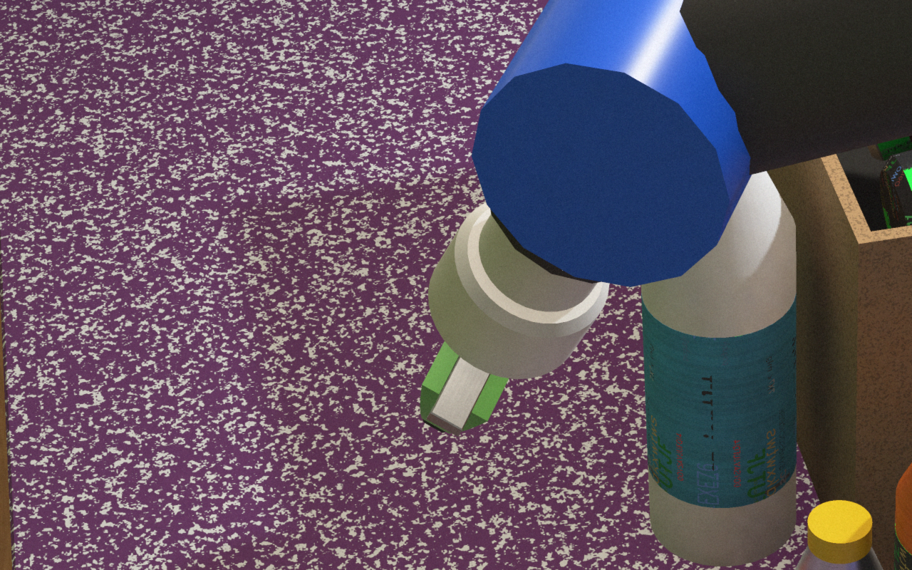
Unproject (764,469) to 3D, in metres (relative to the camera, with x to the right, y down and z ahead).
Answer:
(0.155, 0.093, 1.623)

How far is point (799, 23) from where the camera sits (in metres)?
1.093

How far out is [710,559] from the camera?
165.4cm

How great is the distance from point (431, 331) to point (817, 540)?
379 millimetres

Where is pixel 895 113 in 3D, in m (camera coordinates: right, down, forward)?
(0.149, -0.058, 1.096)

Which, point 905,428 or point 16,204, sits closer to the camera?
point 905,428

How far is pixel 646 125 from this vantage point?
1.095 meters

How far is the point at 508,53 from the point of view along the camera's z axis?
2042mm

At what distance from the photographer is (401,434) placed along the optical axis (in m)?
1.755

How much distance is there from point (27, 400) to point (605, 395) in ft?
1.054

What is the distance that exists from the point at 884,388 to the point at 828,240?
0.252 ft

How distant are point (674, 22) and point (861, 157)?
2.076 feet

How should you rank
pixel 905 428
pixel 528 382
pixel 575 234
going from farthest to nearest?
pixel 528 382 > pixel 905 428 > pixel 575 234

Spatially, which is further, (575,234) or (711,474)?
(711,474)

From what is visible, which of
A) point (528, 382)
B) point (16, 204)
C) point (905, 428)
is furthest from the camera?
point (16, 204)

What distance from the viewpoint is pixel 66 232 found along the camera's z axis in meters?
1.921

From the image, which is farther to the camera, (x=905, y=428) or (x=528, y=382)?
(x=528, y=382)

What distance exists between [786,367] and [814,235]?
6.7 centimetres

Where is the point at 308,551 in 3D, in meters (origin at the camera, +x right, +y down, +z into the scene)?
(-0.077, 0.139, 1.685)

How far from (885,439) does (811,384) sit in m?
0.095

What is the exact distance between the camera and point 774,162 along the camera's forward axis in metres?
1.126

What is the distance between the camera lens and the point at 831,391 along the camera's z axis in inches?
63.65

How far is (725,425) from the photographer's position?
1598mm
